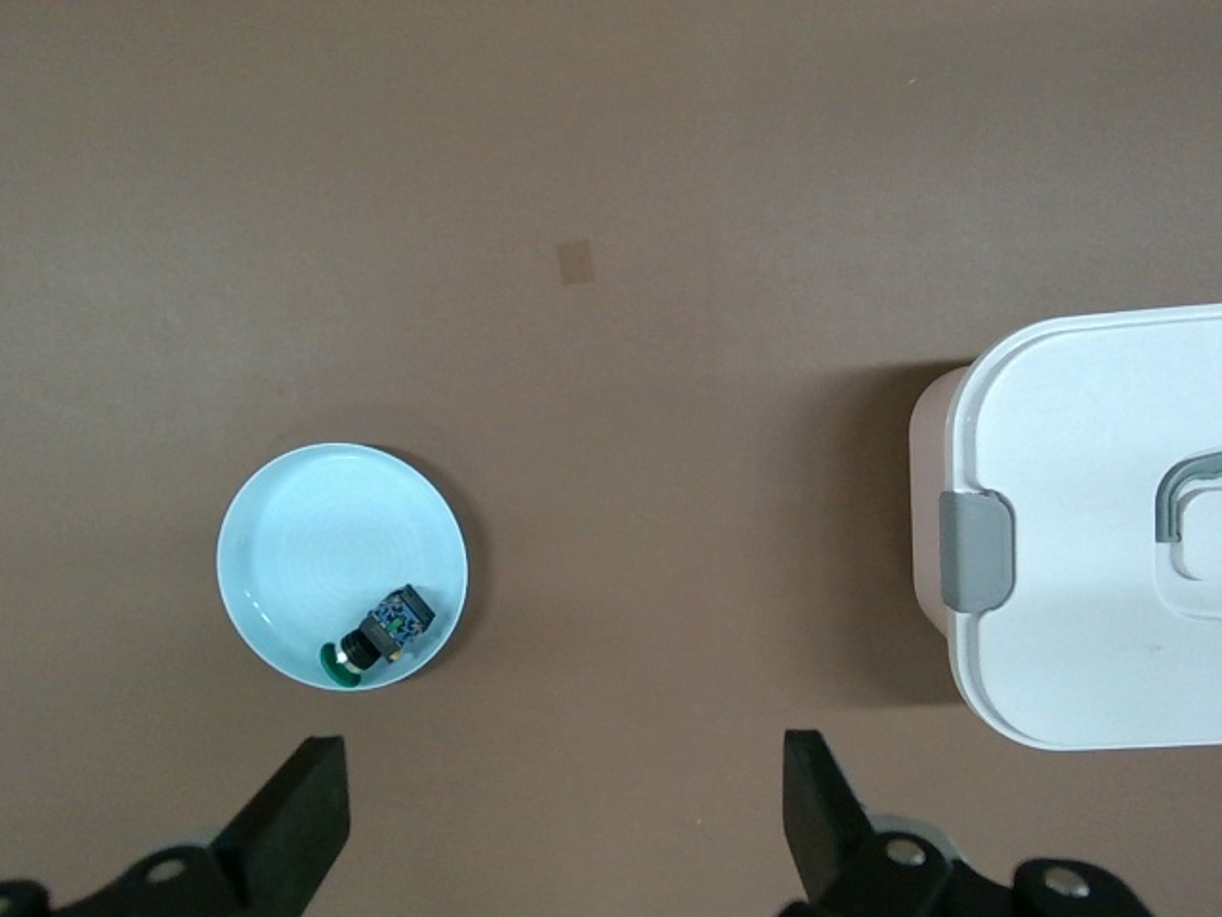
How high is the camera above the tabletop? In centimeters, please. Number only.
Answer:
53.9
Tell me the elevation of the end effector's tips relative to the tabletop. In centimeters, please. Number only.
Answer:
38.4
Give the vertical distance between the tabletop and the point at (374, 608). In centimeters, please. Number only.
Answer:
2.5
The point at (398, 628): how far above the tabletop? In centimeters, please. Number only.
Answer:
3.1
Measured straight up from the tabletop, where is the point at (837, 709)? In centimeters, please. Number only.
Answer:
0.0
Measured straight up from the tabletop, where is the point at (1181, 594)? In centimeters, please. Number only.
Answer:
14.7
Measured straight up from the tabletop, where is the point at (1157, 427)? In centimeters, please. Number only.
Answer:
14.8
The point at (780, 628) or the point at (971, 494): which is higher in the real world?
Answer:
point at (971, 494)
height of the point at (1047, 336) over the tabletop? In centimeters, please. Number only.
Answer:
14.8
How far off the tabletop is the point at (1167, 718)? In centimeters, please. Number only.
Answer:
15.2
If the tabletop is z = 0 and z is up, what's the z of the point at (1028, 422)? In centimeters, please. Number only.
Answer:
14.9
